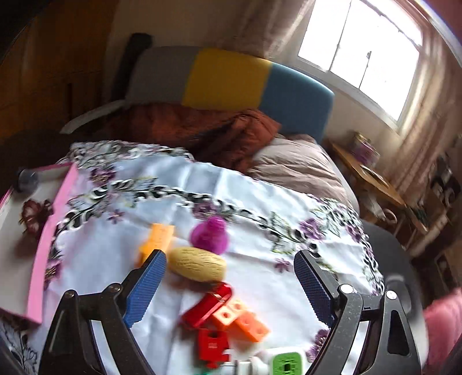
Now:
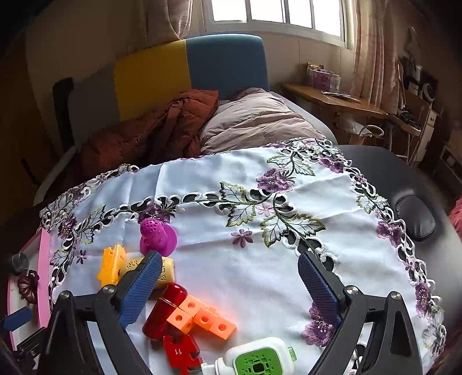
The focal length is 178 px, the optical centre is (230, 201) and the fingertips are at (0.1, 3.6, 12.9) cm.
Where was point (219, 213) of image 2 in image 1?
[267, 237]
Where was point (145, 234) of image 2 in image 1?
[210, 229]
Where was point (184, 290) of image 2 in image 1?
[233, 291]
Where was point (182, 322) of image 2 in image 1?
[227, 319]
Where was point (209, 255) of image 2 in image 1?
[253, 269]
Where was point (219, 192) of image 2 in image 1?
[270, 220]
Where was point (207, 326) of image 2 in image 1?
[247, 328]
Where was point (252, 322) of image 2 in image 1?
[275, 334]
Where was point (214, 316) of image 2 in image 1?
[255, 320]
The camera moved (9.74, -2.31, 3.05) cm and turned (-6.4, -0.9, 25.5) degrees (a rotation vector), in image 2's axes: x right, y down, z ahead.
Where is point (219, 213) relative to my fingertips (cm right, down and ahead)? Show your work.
In image 1: (267, 237)
Lens distortion: small
Corrected for the turn = (267, 237) rotated by (6.4, 0.9, -25.5) degrees = (277, 198)
Parallax in x = 277 − 219 = 58 px
Pixels from centre = 277 − 230 = 47 px
Depth = (focal length × move right − pixels from centre × move ahead) / parallax = (178 × 9.74 − 47 × 3.05) / 58 = (1733.72 − 143.35) / 58 = 1590.37 / 58 = 27.4 cm
Right of the camera = (x − centre x) × depth / focal length = (219 − 230) × 27.4 / 178 = -1.7 cm
Down from the camera = (y − centre y) × depth / focal length = (213 − 201) × 27.4 / 178 = 1.8 cm
Offset = (right, down, depth) − fingertips = (-1.7, 1.8, 27.4) − (0.1, 3.6, 12.9) = (-1.8, -1.8, 14.5) cm
Between the fingers? no
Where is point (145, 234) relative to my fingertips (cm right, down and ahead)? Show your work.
In image 1: (210, 229)
Lens distortion: too large to triangulate
Depth by eye ≈ 20.2 cm
Right of the camera ≈ -10.6 cm
Down from the camera ≈ 4.1 cm
Offset = (right, down, depth) − fingertips = (-10.6, 4.1, 20.2) − (0.1, 3.6, 12.9) = (-10.7, 0.5, 7.3) cm
Between the fingers? no
